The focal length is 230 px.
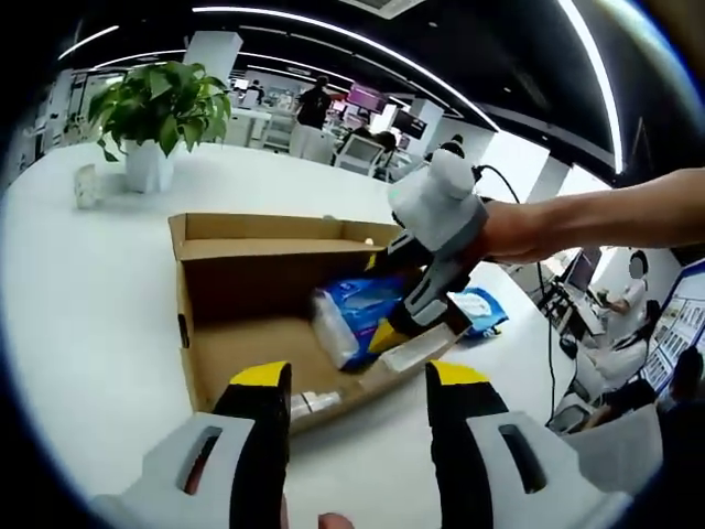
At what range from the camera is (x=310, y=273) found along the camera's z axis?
26.5 centimetres

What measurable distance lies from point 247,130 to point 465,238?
3152mm

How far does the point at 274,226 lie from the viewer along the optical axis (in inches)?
14.37

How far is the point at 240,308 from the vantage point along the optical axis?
235 millimetres

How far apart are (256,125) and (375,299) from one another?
337.5 cm

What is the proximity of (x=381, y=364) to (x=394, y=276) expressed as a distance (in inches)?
5.63

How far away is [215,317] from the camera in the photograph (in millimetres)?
219

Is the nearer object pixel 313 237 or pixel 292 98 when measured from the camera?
pixel 313 237

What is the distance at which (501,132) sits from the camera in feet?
14.301

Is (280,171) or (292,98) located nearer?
(280,171)

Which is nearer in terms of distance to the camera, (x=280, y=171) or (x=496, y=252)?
(x=496, y=252)

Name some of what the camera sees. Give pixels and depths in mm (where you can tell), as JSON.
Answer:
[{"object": "open brown shoe box", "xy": [236, 292], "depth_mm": 219}, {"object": "blue soft pack", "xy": [354, 313], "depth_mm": 245}, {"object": "potted plant", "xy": [154, 111]}, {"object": "small cup", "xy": [84, 185]}]

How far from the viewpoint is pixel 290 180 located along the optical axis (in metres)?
0.679

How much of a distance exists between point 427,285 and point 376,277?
0.106 meters

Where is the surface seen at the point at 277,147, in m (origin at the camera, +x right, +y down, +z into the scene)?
(-1.117, -1.528, 2.665)

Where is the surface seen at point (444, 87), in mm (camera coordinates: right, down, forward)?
(1754, -3690, 3642)

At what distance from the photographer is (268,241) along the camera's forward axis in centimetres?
34.1

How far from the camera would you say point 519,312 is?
55.2 cm
